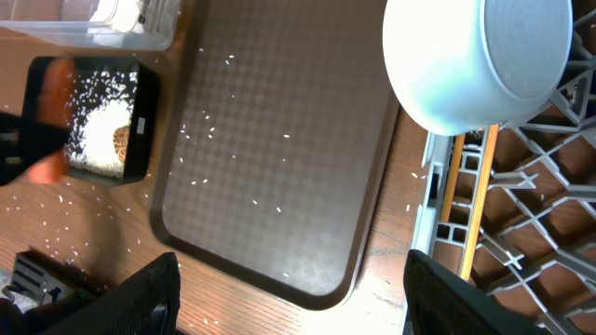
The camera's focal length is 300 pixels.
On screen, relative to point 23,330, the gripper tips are higher.
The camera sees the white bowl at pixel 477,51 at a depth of 15.1 centimeters.
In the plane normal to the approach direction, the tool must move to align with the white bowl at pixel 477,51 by 9.1 centimeters to the right and 6.1 centimeters up.
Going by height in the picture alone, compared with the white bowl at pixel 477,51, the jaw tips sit lower.
